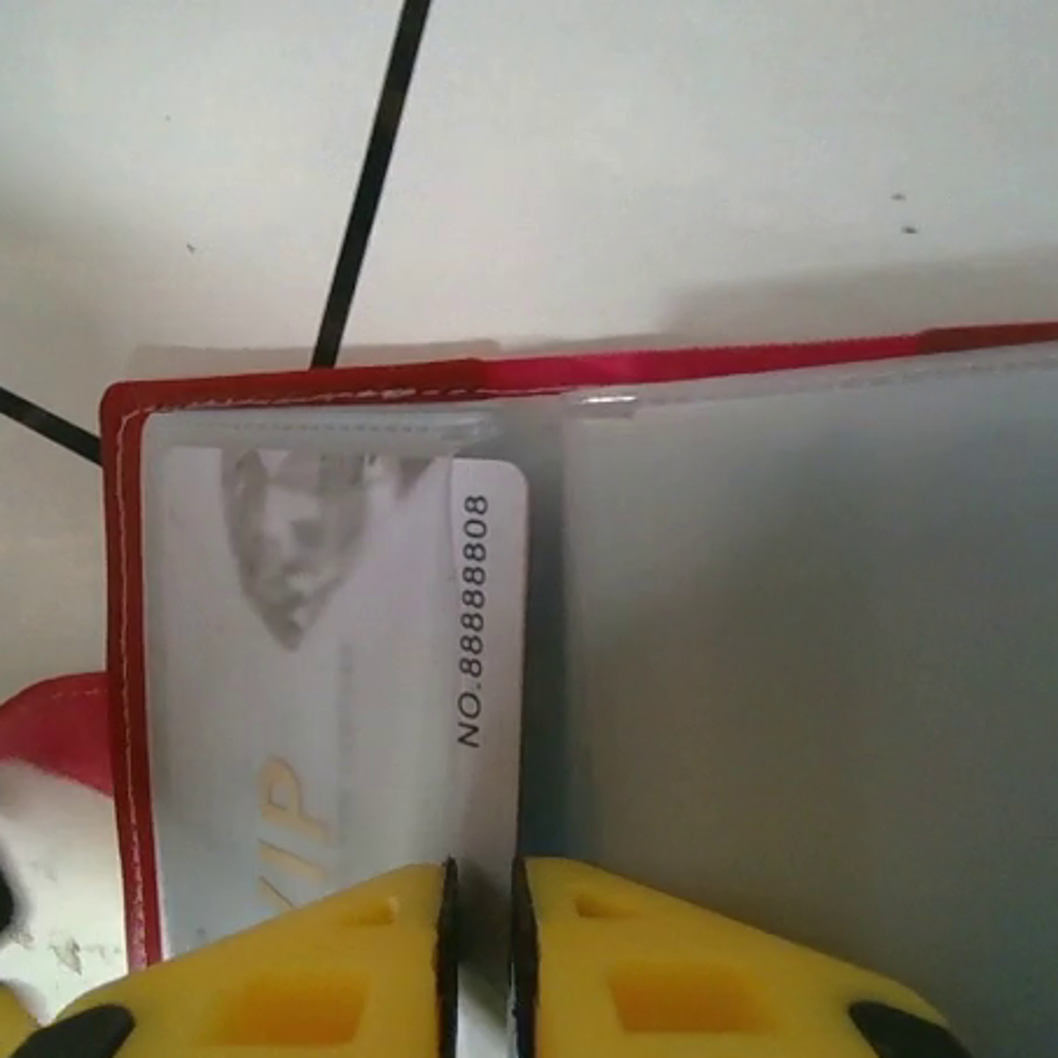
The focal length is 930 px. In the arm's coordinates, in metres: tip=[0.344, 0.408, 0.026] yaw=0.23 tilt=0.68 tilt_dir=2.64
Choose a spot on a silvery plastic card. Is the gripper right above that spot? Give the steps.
Silvery plastic card: pixel (332, 701)
Where the gripper would land: (487, 910)
Error right in the image ≈ -0.019 m
Error up in the image ≈ 0.020 m
Image right, in the arm's axes = (cos(yaw), sin(yaw)) = (cos(0.23), sin(0.23)) = (0.974, 0.228)
Image up, in the arm's axes = (-sin(yaw), cos(yaw)) = (-0.228, 0.974)
Move = error right × image right + error up × image up = -0.019 × (0.974, 0.228) + 0.020 × (-0.228, 0.974) = (-0.023, 0.015) m
New position = tip + move = (0.344, 0.408) + (-0.023, 0.015) = (0.321, 0.423) m
Length of the move = √((-0.023)² + 0.015²) = 0.027 m
Lined up (within 0.02 m)? 0.027 ≥ 0.02, so no
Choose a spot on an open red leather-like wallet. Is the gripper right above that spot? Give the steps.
Open red leather-like wallet: pixel (304, 384)
Where the gripper would land: (487, 910)
Error right in the image ≈ -0.030 m
Error up in the image ≈ 0.057 m
Image right, in the arm's axes = (cos(yaw), sin(yaw)) = (cos(0.23), sin(0.23)) = (0.974, 0.228)
Image up, in the arm's axes = (-sin(yaw), cos(yaw)) = (-0.228, 0.974)
Move = error right × image right + error up × image up = -0.030 × (0.974, 0.228) + 0.057 × (-0.228, 0.974) = (-0.042, 0.049) m
New position = tip + move = (0.344, 0.408) + (-0.042, 0.049) = (0.302, 0.457) m
Length of the move = √((-0.042)² + 0.049²) = 0.065 m
Lined up (within 0.02 m)? 0.065 ≥ 0.02, so no
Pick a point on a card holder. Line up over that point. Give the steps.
Card holder: pixel (841, 701)
Where the gripper would land: (487, 910)
Error right in the image ≈ 0.033 m
Error up in the image ≈ 0.023 m
Image right, in the arm's axes = (cos(yaw), sin(yaw)) = (cos(0.23), sin(0.23)) = (0.974, 0.228)
Image up, in the arm's axes = (-sin(yaw), cos(yaw)) = (-0.228, 0.974)
Move = error right × image right + error up × image up = 0.033 × (0.974, 0.228) + 0.023 × (-0.228, 0.974) = (0.027, 0.030) m
New position = tip + move = (0.344, 0.408) + (0.027, 0.030) = (0.371, 0.438) m
Length of the move = √(0.027² + 0.030²) = 0.040 m
Lined up already (within 0.02 m)? 0.040 ≥ 0.02, so no
